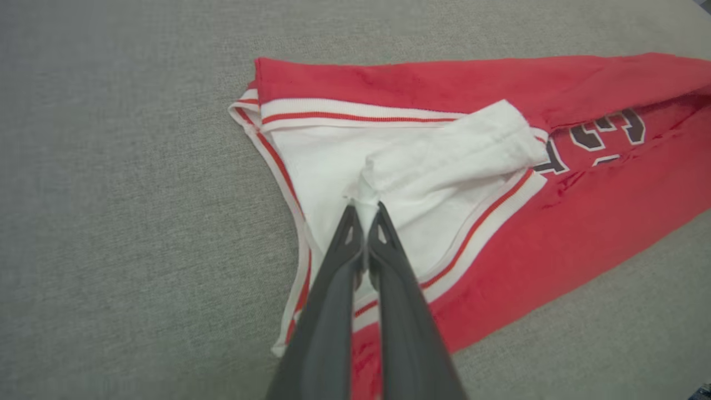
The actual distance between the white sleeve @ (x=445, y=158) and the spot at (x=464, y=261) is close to 2 inches.
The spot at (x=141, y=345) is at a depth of 5 inches.
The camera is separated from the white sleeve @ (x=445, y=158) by 6 inches.
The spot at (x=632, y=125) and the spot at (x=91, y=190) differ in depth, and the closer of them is the spot at (x=91, y=190).
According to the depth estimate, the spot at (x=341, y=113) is 6 inches from the camera.
